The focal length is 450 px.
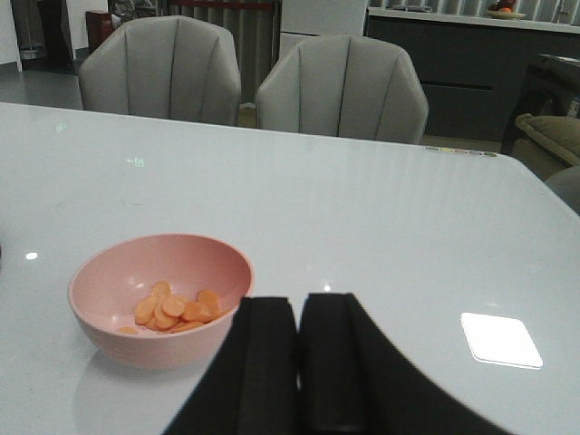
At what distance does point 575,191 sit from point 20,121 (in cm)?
97.2

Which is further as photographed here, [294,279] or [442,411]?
[294,279]

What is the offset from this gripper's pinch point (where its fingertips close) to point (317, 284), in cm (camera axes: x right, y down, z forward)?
(2.7, 4.5, 33.0)

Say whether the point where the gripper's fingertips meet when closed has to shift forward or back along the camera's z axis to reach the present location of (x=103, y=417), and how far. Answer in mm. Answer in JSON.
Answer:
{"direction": "forward", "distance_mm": 177}

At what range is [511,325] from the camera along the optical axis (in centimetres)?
41.3

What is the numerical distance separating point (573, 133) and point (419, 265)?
1.180 metres

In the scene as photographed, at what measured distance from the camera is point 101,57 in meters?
1.303

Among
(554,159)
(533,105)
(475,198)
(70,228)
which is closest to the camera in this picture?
(70,228)

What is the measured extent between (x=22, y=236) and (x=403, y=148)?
662 mm

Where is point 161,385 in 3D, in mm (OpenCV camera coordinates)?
(-89, 127, 320)

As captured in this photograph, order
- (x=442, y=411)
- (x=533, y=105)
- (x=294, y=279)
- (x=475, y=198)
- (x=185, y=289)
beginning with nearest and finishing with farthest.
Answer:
1. (x=442, y=411)
2. (x=185, y=289)
3. (x=294, y=279)
4. (x=475, y=198)
5. (x=533, y=105)

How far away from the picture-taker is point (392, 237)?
544 mm

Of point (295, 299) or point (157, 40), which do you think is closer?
point (295, 299)

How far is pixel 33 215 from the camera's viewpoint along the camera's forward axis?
0.528 meters

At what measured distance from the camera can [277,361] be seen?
8.4 centimetres

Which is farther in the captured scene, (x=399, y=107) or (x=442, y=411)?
(x=399, y=107)

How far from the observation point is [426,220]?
0.595 m

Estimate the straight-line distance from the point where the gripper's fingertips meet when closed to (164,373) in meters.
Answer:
0.249

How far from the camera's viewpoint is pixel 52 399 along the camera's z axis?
30.3 cm

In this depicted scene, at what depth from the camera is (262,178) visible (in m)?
0.686

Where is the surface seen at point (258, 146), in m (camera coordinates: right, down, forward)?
(-0.053, -0.112, 0.825)

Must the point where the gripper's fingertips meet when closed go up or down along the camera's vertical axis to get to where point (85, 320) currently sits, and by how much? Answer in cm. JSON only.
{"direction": "down", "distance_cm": 4.1}

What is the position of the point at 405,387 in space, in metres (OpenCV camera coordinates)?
(0.020, 0.030, 0.075)

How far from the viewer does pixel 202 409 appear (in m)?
0.072

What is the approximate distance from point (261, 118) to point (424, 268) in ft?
2.814

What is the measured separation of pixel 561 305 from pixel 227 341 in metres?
0.461
